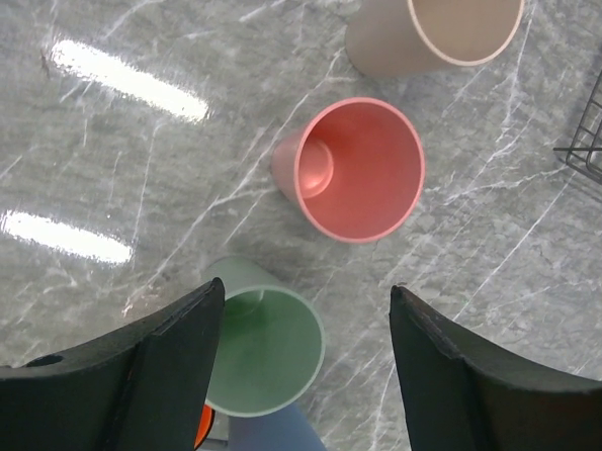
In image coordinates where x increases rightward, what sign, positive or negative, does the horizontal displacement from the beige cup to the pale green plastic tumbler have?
Negative.

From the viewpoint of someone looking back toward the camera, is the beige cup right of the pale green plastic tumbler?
No.

